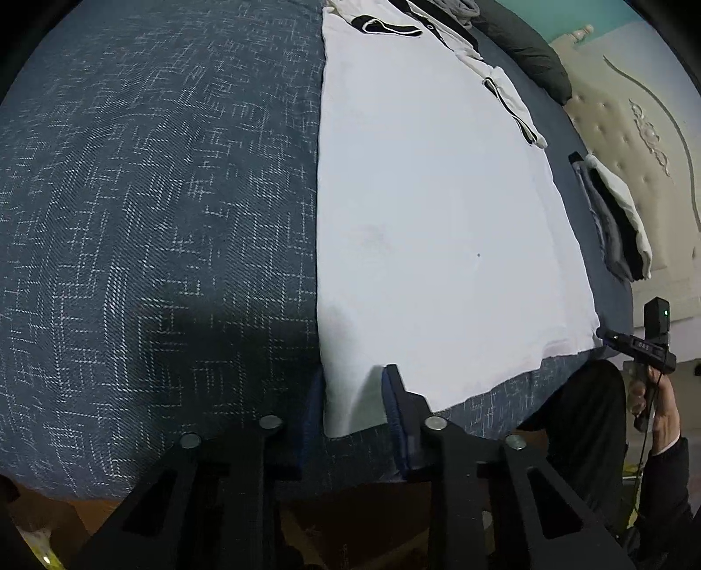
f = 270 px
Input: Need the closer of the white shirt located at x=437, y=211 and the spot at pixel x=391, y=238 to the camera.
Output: The spot at pixel x=391, y=238.
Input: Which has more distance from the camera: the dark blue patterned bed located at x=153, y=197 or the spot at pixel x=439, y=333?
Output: The spot at pixel x=439, y=333.
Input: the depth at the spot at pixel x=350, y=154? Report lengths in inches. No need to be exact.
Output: 7 inches.
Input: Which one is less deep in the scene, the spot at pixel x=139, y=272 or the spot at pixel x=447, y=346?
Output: The spot at pixel x=139, y=272.
